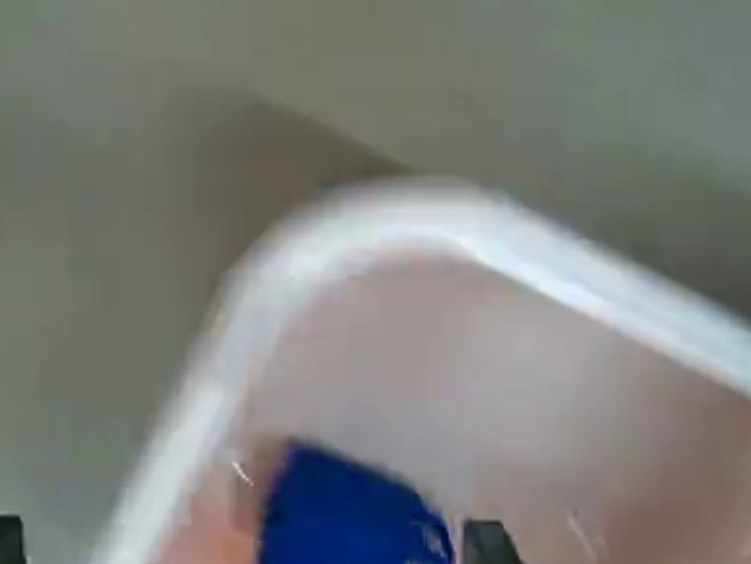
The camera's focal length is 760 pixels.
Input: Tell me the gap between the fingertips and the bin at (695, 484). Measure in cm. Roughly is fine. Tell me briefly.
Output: My estimate: 32 cm.
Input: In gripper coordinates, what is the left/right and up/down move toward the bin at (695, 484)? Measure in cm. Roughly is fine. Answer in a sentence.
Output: It's 21 cm right and 8 cm down in the gripper's frame.
